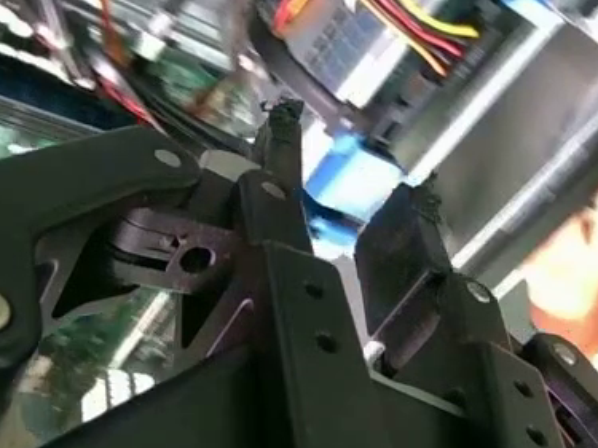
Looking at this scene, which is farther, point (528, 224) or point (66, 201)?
point (528, 224)

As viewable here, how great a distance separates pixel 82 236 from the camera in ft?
0.29

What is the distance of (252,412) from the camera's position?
75mm

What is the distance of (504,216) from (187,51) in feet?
0.62

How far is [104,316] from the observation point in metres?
0.39

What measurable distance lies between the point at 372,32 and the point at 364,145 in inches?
1.54

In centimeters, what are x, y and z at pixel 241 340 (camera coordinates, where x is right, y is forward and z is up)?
(-0.8, 8.9, -1.6)

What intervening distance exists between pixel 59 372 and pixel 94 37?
0.868 ft

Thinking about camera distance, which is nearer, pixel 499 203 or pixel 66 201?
pixel 66 201

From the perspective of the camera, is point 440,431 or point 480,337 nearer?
point 440,431

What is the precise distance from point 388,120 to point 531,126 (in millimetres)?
89

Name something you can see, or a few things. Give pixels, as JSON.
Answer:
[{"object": "blue wire plug", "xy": [345, 185]}]

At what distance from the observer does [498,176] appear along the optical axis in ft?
0.92

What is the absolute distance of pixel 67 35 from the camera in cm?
23.9

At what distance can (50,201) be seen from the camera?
8.5 cm

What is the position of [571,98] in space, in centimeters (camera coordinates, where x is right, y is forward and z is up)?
(11.2, 26.0, 5.2)

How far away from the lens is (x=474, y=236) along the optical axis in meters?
0.26

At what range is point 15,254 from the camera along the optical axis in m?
0.07
